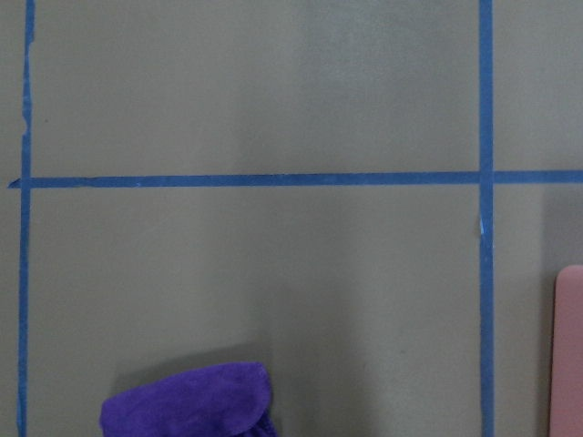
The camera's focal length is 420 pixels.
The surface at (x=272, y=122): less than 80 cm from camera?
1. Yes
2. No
1
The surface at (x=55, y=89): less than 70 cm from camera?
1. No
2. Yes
2
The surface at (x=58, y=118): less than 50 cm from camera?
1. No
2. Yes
2
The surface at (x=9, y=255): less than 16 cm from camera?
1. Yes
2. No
2
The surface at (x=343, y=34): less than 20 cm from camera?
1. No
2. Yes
1
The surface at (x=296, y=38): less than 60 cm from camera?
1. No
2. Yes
2
